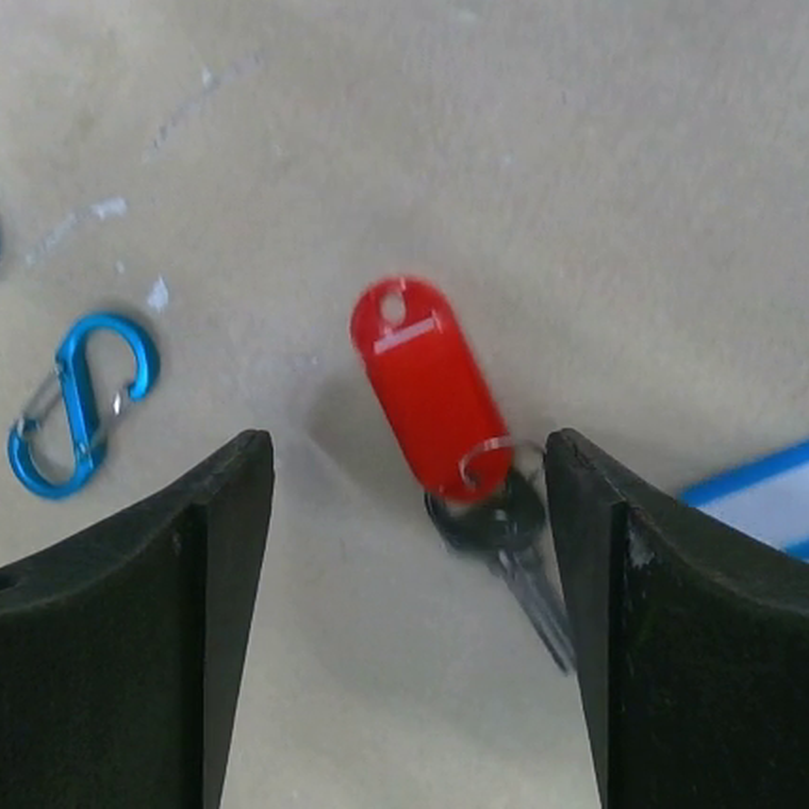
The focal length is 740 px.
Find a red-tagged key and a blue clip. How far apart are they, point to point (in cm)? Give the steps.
Red-tagged key: pixel (412, 346), depth ≈ 15.2 cm
Blue clip: pixel (68, 385), depth ≈ 17.0 cm
Offset across the image ≈ 8.0 cm
Depth offset = 17.0 - 15.2 = 1.8 cm
Total distance = √(offset across the image² + depth offset²) = √(8.0² + 1.8²) = 8.2 cm
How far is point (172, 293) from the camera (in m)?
0.165
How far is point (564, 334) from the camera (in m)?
0.147
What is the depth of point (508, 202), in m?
0.144
